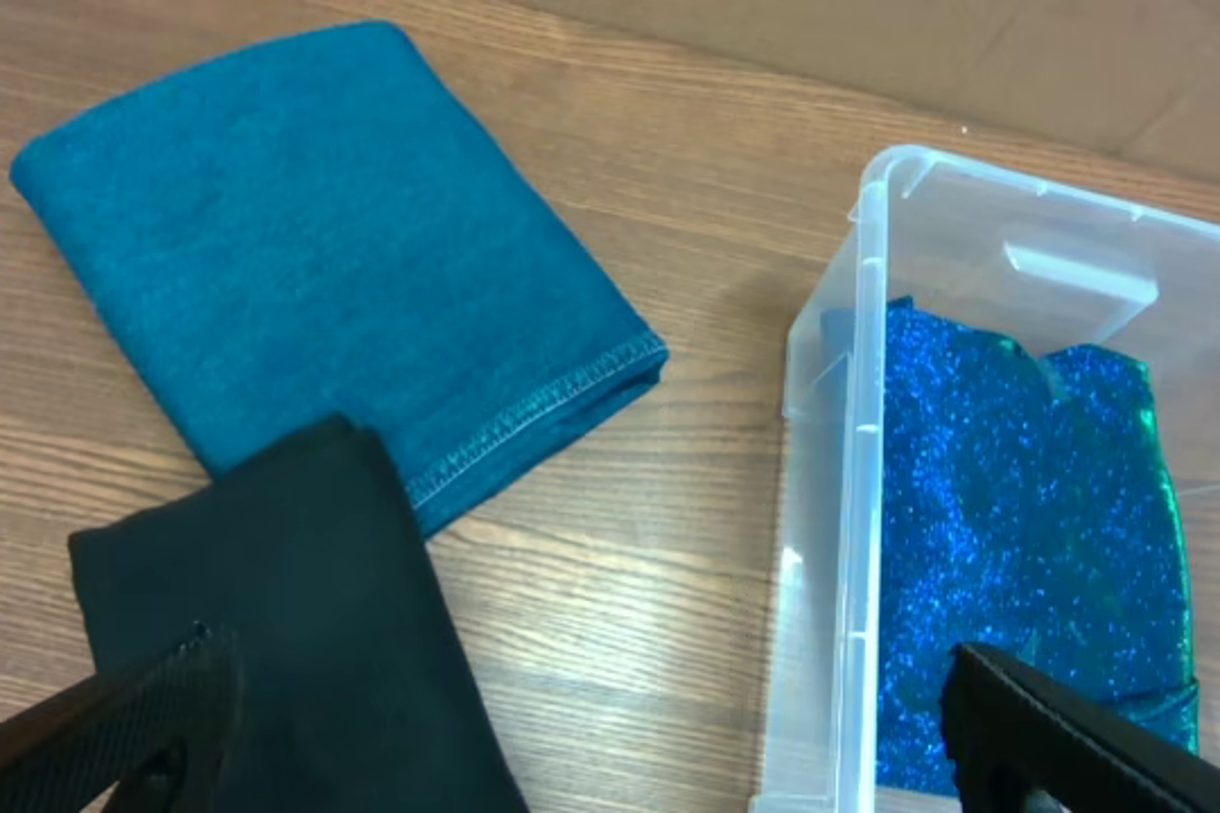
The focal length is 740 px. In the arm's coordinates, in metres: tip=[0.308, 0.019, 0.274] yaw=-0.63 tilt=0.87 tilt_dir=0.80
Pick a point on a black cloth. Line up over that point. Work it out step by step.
Black cloth: pixel (281, 556)
Spot straight below the gripper: (488, 703)
Error right in the picture ~ -0.089 m
Error up in the picture ~ 0.052 m
Picture right, in the arm's axes = (cos(yaw), sin(yaw)) = (cos(-0.63), sin(-0.63)) = (0.808, -0.589)
Picture up, in the arm's axes = (-sin(yaw), cos(yaw)) = (0.589, 0.808)
Move = error right * picture right + error up * picture up = -0.089 * (0.808, -0.589) + 0.052 * (0.589, 0.808) = (-0.041, 0.094) m
New position = tip + move = (0.308, 0.019) + (-0.041, 0.094) = (0.267, 0.113) m
Distance to move = sqrt((-0.041)**2 + 0.094**2) = 0.103 m
Lined up before moving (within 0.02 m)? 0.103 >= 0.02, so no
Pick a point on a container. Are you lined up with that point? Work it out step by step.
Container: pixel (1065, 267)
Spot straight below the gripper: (488, 703)
Error right in the picture ~ 0.284 m
Error up in the picture ~ 0.216 m
Picture right, in the arm's axes = (cos(yaw), sin(yaw)) = (cos(-0.63), sin(-0.63)) = (0.808, -0.589)
Picture up, in the arm's axes = (-sin(yaw), cos(yaw)) = (0.589, 0.808)
Move = error right * picture right + error up * picture up = 0.284 * (0.808, -0.589) + 0.216 * (0.589, 0.808) = (0.357, 0.007) m
New position = tip + move = (0.308, 0.019) + (0.357, 0.007) = (0.665, 0.026) m
Distance to move = sqrt(0.357**2 + 0.007**2) = 0.357 m
Lined up (within 0.02 m)? 0.357 >= 0.02, so no
